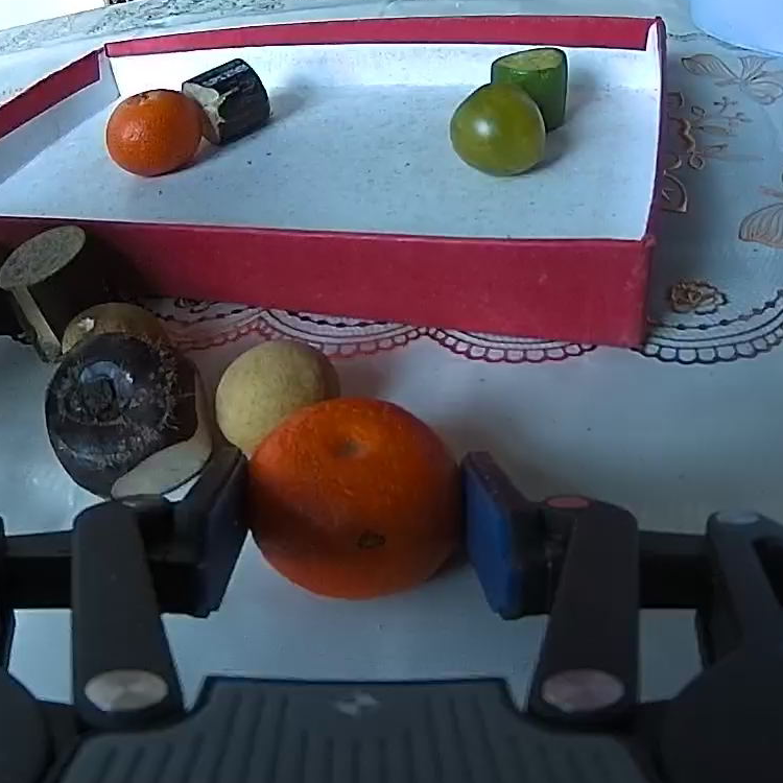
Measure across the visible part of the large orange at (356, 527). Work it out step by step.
Physical span ≈ 3.5 cm
Opposite edges: (353, 396), (358, 599)
Span in the image = sqrt((358 - 353)^2 + (599 - 396)^2) = 203 px
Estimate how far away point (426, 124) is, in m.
0.334
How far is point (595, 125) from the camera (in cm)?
30.8
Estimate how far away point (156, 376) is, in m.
0.186
